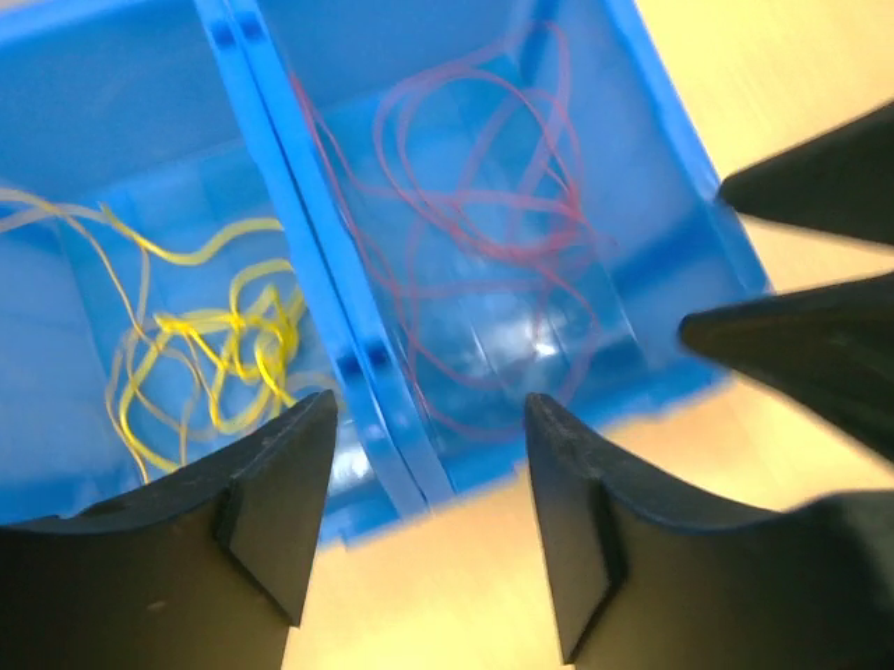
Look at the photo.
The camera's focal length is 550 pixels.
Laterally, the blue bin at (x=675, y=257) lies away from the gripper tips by 10 cm right.
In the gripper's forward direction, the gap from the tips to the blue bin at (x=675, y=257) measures 10 cm.
